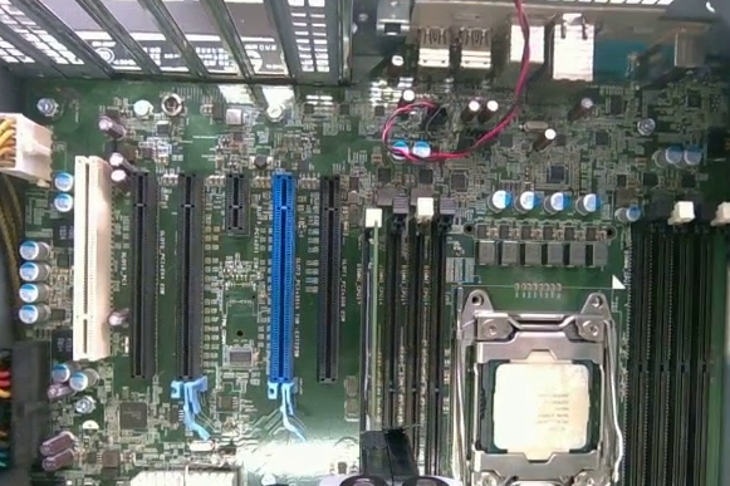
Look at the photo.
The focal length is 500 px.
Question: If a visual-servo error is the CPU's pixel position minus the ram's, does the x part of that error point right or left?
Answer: Right.

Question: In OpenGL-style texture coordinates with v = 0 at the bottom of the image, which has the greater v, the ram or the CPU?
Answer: The ram.

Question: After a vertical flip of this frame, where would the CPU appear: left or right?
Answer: Right.

